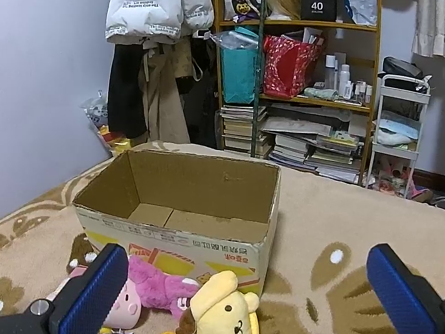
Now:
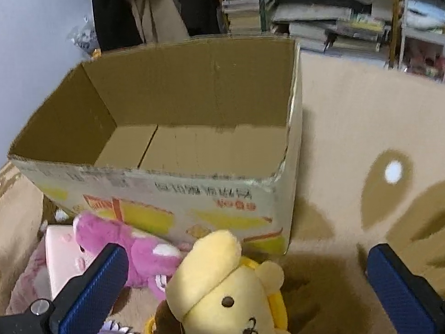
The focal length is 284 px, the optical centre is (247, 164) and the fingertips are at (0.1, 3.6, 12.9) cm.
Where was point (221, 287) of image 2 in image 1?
[224, 300]
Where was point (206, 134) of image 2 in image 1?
[210, 221]
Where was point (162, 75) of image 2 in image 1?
[187, 175]
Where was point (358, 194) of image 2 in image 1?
[310, 269]
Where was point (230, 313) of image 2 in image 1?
[228, 315]
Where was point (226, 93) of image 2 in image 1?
[228, 195]
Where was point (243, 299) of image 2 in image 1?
[236, 308]
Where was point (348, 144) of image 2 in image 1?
[307, 238]
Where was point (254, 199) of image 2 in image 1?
[248, 255]
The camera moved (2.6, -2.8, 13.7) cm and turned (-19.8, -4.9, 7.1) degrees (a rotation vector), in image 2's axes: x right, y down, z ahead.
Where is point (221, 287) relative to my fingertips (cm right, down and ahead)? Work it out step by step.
In image 1: (224, 300)
Lens distortion: too large to triangulate
Depth ≈ 14.1 cm
Right of the camera ≈ -1.4 cm
Down from the camera ≈ 6.6 cm
Offset = (right, down, depth) - fingertips = (-1.4, 6.6, 14.1) - (0.1, 3.6, 12.9) = (-1.5, 3.0, 1.2) cm
Between the fingers? no
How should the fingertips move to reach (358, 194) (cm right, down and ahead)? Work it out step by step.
In image 1: (310, 269)
Lens distortion: too large to triangulate
Depth ≈ 24.6 cm
Right of the camera ≈ 10.2 cm
Down from the camera ≈ 2.8 cm
Offset = (right, down, depth) - fingertips = (10.2, 2.8, 24.6) - (0.1, 3.6, 12.9) = (10.1, -0.8, 11.7) cm
Between the fingers? no
